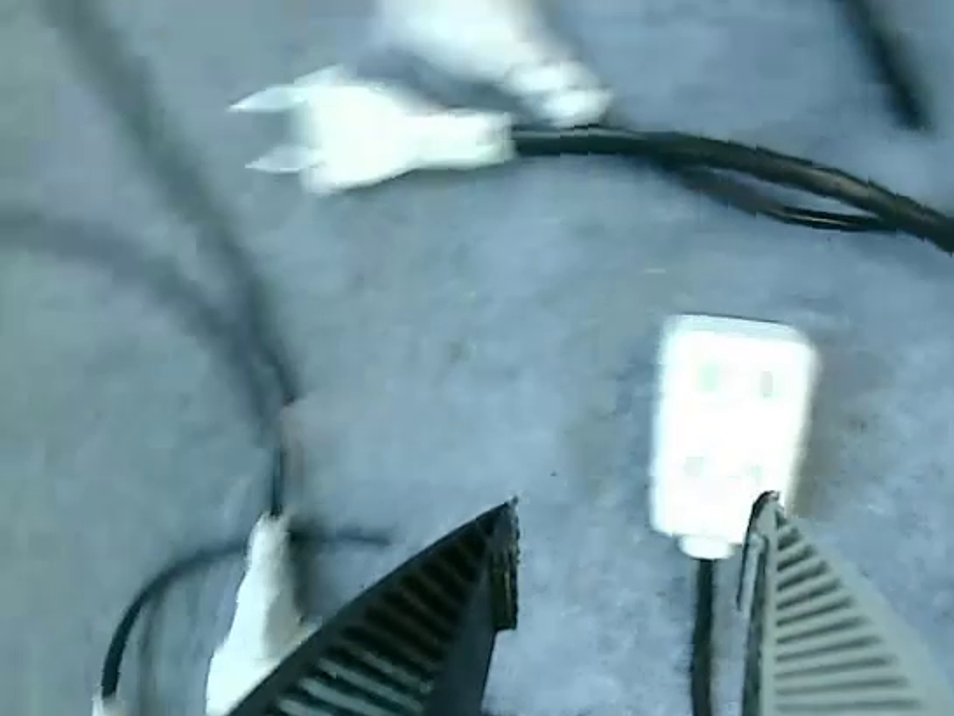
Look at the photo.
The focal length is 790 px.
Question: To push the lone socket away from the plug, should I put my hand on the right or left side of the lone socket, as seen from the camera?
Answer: Left

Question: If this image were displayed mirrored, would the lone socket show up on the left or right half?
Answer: Left

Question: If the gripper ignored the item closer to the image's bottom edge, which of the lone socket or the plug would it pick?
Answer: The plug

